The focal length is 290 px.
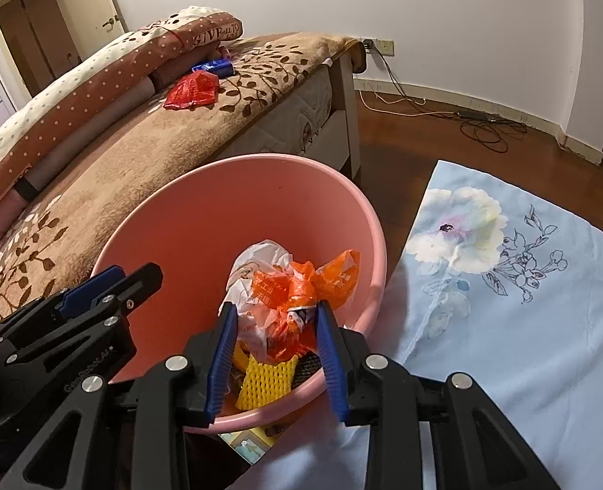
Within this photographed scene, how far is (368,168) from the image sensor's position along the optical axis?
41.73 inches

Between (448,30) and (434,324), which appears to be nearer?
(434,324)

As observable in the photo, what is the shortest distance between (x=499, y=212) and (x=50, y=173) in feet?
2.08

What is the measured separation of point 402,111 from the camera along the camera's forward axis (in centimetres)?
127.0

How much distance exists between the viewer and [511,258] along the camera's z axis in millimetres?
176

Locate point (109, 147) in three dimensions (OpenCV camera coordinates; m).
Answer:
(-0.312, -0.160, 0.373)

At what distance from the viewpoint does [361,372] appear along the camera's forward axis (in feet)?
0.25

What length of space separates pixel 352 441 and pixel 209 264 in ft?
0.78

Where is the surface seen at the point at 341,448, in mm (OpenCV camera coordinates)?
(23, 106, 121)

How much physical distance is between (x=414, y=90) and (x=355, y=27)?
1.509 feet

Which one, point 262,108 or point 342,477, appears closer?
point 342,477

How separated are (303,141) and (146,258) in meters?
0.48

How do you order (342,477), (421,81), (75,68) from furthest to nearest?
(421,81), (75,68), (342,477)

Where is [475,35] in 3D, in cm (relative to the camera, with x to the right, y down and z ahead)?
(86.7, -98.2, 90.3)

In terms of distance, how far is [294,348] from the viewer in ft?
0.37

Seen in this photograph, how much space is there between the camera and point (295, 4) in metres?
1.18

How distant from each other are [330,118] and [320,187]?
0.59m

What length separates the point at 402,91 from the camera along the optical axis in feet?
4.39

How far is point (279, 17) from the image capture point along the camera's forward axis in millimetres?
1279

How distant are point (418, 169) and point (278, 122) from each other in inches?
27.50

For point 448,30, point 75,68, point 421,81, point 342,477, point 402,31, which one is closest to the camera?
point 342,477

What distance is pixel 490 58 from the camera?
37.51 inches

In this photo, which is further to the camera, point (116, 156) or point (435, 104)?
point (435, 104)
